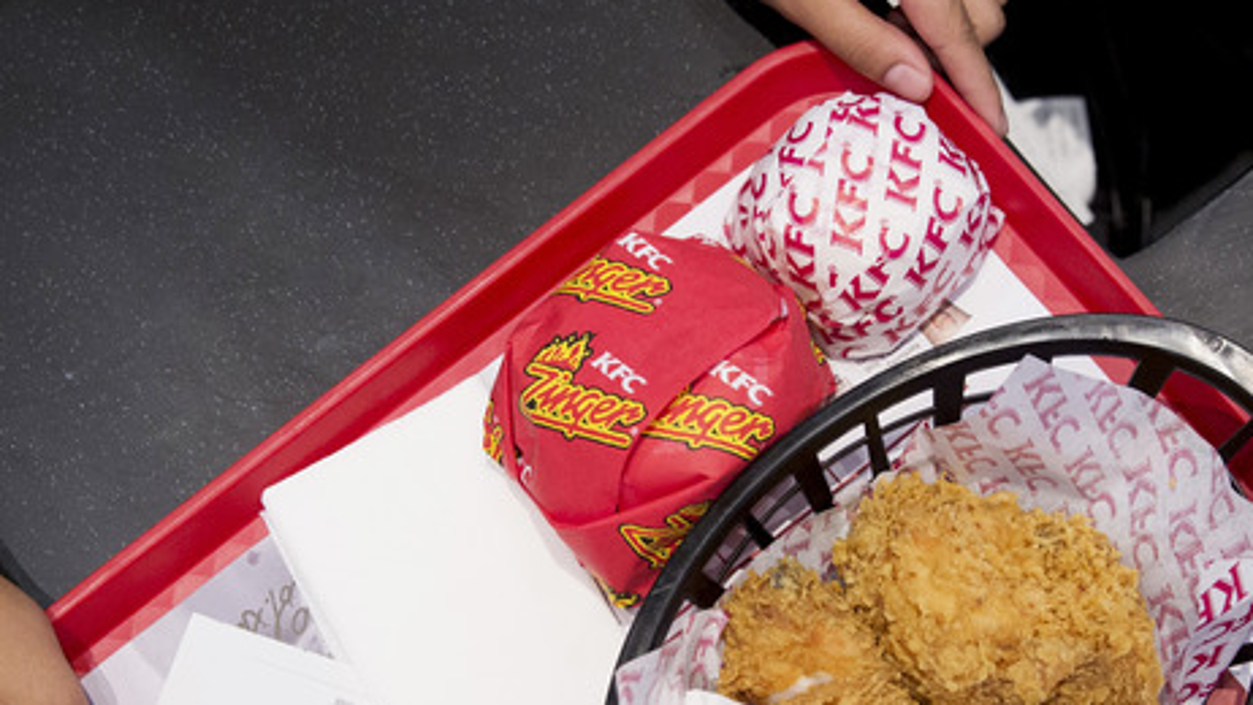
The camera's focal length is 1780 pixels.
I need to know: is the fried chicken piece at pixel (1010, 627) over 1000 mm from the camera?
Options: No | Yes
No
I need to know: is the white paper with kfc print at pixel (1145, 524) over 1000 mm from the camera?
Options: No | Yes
No
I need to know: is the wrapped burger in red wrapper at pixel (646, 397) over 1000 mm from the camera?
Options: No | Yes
No
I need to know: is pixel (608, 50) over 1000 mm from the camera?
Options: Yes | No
No
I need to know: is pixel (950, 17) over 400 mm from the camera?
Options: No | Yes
Yes
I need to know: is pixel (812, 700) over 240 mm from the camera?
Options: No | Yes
Yes
